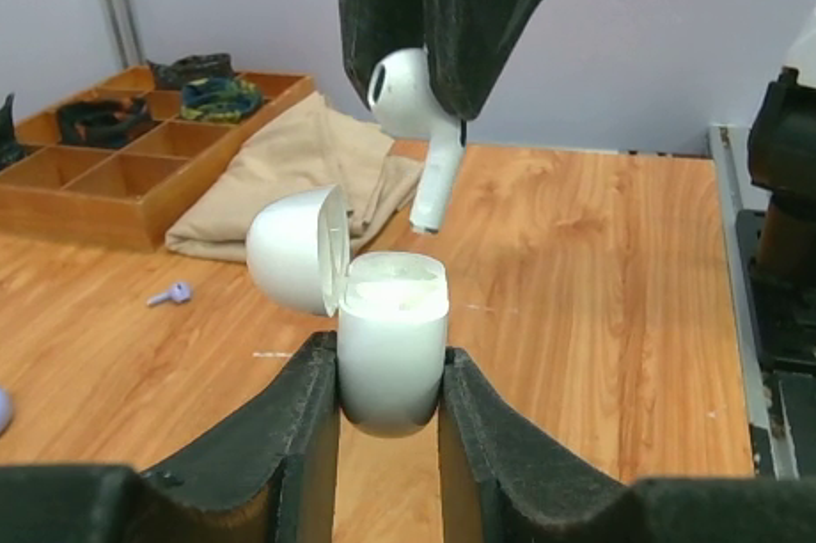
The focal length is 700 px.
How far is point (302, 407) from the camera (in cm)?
10.3
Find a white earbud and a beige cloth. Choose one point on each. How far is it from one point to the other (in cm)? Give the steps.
White earbud: at (403, 102), depth ≈ 11.9 cm
Beige cloth: at (313, 146), depth ≈ 64.7 cm
Gap in the image plane ≈ 11.3 cm
Depth gap = 64.7 - 11.9 = 52.8 cm
Total distance = √(gap in the image plane² + depth gap²) = √(11.3² + 52.8²) = 54.0 cm
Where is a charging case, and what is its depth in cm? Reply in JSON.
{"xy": [387, 297], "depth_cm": 12.3}
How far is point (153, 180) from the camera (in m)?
0.660
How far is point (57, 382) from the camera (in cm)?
45.5
